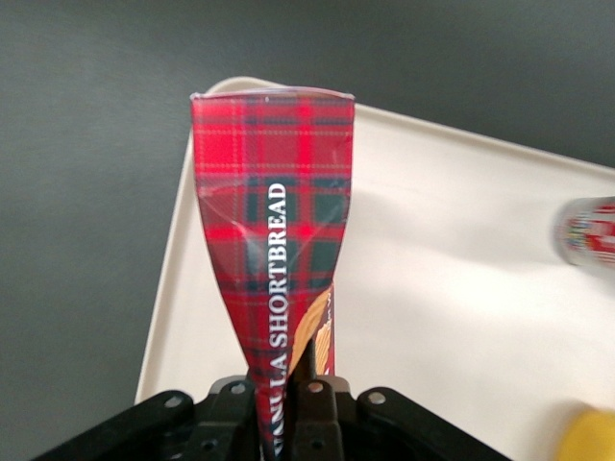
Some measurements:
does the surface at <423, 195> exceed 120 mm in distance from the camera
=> yep
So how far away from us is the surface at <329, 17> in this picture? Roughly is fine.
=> ~269 mm
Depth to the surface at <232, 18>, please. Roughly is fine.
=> ~264 mm
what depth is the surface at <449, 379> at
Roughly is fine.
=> ~287 mm
